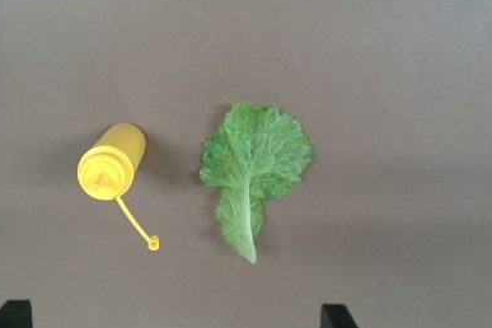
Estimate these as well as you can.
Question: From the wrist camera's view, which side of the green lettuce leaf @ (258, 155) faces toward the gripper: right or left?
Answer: Left.

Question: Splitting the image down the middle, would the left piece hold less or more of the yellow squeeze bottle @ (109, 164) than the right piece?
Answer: More.

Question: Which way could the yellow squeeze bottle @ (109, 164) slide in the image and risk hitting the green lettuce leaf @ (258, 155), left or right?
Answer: Right.

